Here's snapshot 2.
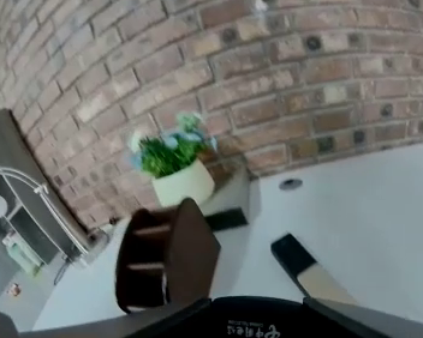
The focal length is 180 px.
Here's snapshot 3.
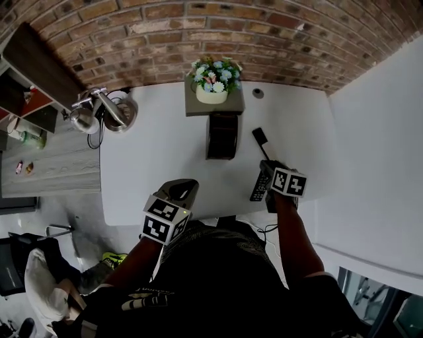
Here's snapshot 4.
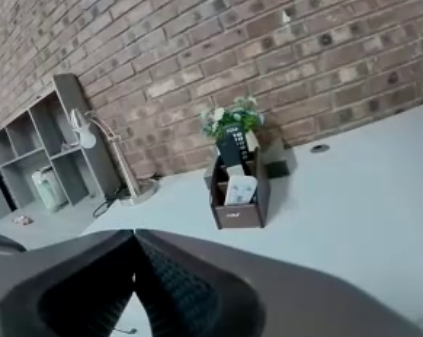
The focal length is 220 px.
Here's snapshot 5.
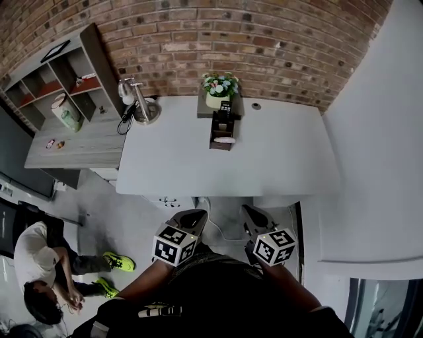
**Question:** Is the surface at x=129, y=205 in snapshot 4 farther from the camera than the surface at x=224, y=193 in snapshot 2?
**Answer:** Yes.

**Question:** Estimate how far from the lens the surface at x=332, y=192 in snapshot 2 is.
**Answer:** 323 millimeters.

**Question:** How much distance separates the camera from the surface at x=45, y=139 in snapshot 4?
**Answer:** 848 millimeters.

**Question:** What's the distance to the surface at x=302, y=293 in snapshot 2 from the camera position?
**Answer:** 175 millimeters.

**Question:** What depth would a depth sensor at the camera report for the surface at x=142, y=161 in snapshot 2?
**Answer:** 352 millimeters.

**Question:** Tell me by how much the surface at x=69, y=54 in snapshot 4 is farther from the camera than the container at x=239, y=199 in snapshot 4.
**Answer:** 288 millimeters.

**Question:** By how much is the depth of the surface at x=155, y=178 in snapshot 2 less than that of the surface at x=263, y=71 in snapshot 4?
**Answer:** 292 millimeters.

